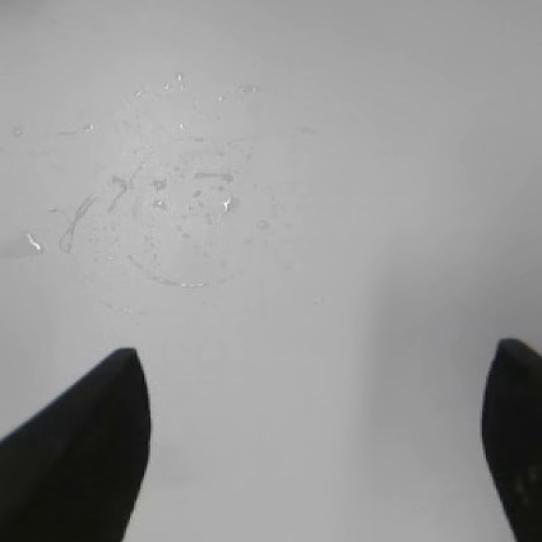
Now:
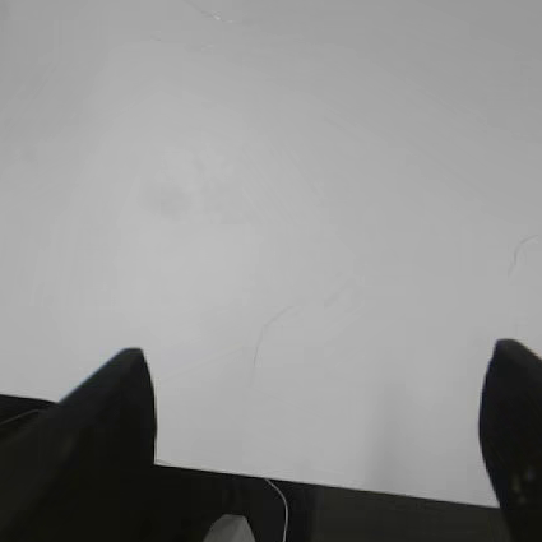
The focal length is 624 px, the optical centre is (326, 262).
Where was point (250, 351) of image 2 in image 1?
out of view
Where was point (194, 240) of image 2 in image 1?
[151, 508]
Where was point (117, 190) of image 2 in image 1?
hidden
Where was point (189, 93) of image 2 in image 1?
hidden
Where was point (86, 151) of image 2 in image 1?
hidden
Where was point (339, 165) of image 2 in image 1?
[283, 439]
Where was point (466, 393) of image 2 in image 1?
out of view
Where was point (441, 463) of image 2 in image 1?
out of view
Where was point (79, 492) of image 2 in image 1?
on the gripper
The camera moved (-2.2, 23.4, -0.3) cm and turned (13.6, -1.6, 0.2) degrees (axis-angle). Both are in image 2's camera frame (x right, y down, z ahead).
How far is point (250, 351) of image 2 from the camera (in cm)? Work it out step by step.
Match in image 1: out of view, so can't triangulate
Depth by eye ≈ 31.4 cm
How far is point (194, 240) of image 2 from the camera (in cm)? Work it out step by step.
Match in image 1: (151, 508)
Lens distortion: small
Corrected for the turn = (151, 508) rotated by (-13.6, 1.6, -0.2) degrees = (148, 699)
Disparity in y = 699 - 240 = 459 px
Pixels from centre = 699 - 262 = 437 px
Depth = (focal length × move down - pixels from centre × move ahead) / disparity = (624 × 23.4 - 437 × (-0.3)) / 459 = (14601.6 - (-131.1)) / 459 = 14732.7 / 459 = 32.1 cm
